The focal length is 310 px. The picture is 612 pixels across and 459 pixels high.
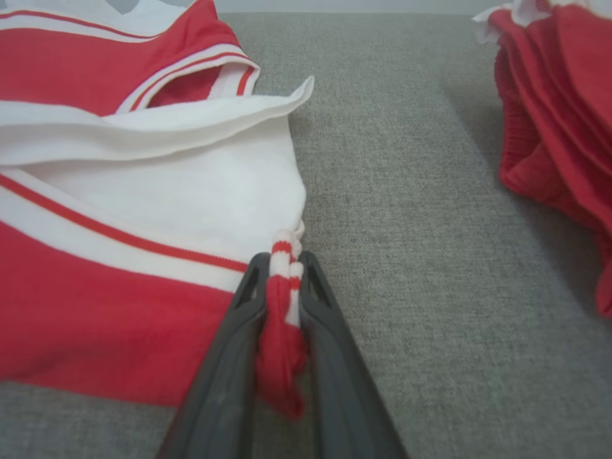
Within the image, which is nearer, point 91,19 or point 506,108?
point 506,108

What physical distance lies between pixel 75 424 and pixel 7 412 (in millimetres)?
19

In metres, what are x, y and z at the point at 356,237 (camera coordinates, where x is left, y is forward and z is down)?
(-0.017, 0.109, 0.003)

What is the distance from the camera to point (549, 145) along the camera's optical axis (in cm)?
10.4

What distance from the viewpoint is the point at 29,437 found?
0.227 feet

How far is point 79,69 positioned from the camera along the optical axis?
0.577 feet

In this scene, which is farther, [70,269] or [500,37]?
[500,37]

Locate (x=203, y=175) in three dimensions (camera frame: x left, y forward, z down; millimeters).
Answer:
(42, 128, -22)

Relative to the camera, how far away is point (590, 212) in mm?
91

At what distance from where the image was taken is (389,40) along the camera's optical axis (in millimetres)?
225

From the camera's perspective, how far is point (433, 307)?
9.6 centimetres

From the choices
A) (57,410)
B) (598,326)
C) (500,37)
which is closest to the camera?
(57,410)

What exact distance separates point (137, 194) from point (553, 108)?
0.148 m

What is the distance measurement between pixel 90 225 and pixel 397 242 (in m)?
0.108

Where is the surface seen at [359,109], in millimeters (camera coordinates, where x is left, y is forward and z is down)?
(-26, 159, -59)

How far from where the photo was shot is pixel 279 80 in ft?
0.566

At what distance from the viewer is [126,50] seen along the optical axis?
0.621 ft

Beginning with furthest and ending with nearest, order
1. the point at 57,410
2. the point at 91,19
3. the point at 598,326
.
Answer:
the point at 91,19
the point at 598,326
the point at 57,410

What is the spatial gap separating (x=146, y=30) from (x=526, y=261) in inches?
9.84

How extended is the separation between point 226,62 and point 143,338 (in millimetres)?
153

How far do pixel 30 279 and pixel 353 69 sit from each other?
7.19 inches

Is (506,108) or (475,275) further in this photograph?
(506,108)

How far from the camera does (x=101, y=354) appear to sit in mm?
84
